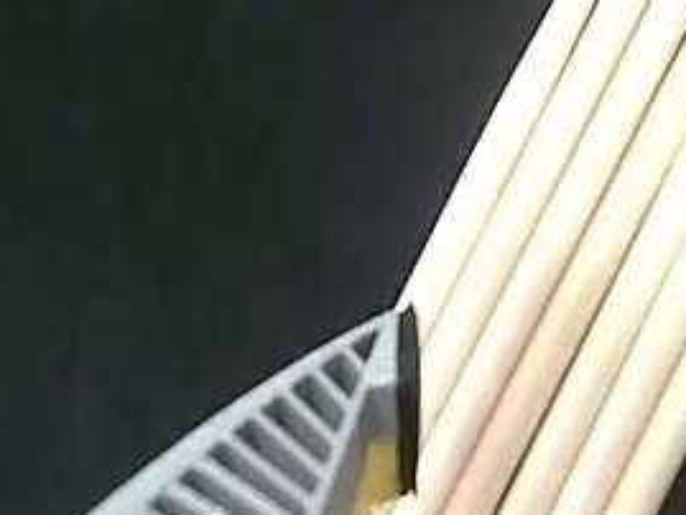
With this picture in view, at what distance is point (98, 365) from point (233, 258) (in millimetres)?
22

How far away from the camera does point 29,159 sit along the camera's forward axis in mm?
153

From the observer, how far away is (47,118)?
0.500ft

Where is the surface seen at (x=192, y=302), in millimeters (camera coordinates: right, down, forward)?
(-18, 5, 148)

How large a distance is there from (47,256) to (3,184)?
0.011m

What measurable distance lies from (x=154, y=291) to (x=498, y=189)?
4.5 centimetres

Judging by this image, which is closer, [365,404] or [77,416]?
[365,404]

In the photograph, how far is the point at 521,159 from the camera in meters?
0.138

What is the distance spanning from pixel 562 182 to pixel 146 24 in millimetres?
57

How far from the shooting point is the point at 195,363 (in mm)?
147

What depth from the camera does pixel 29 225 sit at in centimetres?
15.3

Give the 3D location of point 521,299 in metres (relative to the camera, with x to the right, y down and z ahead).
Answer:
(0.021, 0.005, 0.137)

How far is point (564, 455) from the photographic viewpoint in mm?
137

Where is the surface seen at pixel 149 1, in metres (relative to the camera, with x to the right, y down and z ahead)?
(-0.025, -0.033, 0.149)

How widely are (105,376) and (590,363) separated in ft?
0.198

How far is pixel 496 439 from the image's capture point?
139 millimetres

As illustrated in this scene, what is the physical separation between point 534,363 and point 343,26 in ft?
0.156

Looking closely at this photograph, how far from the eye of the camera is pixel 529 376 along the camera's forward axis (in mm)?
138

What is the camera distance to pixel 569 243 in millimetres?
136
